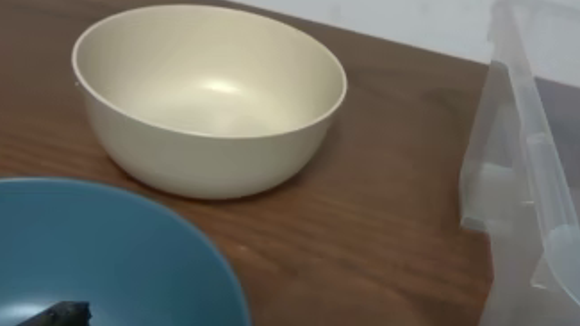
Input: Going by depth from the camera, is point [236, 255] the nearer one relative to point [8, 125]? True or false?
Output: True.
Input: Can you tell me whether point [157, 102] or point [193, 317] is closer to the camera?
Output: point [193, 317]
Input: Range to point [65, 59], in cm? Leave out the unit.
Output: 47.0
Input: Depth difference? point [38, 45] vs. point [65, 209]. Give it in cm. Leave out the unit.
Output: 20.0
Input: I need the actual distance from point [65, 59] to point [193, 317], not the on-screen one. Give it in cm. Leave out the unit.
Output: 28.8
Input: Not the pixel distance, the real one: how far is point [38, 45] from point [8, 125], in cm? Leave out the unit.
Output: 11.1
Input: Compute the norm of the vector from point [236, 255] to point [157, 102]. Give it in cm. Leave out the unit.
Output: 14.8
